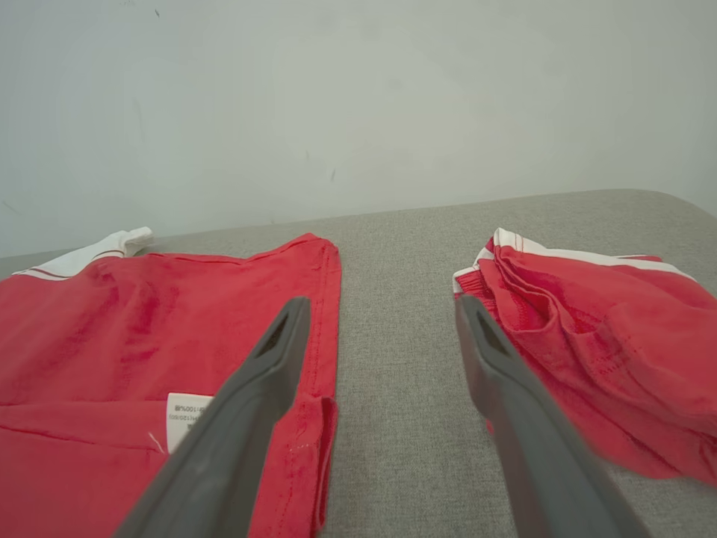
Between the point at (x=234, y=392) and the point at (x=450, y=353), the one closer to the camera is the point at (x=234, y=392).
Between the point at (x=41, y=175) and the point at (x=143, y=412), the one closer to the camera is the point at (x=143, y=412).
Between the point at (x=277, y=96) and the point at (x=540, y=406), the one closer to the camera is the point at (x=540, y=406).
